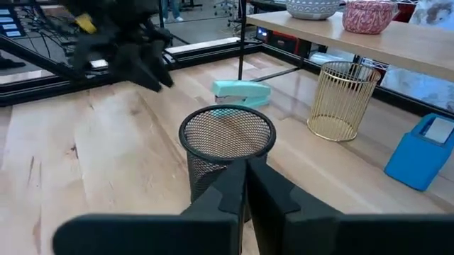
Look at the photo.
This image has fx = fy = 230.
Along the approach direction, how far is the blue holder at [420, 156] past the fingertips?
[A] 5.6 inches
[B] 10.5 inches
Answer: [A]
How far must the arm move sideways so the gripper is aligned with the blue holder at [420, 156]?
[A] 8.5 inches right
[B] 8.5 inches left
Answer: [A]
So if I just push forward from here, do I pass within 1.2 inches of the mint stapler at [245, 93]?
[A] No
[B] Yes
Answer: [A]
How far ahead of your fingertips is the mint stapler at [245, 93], counting only the way the gripper faces?
[A] 12.6 inches
[B] 26.2 inches
Answer: [A]
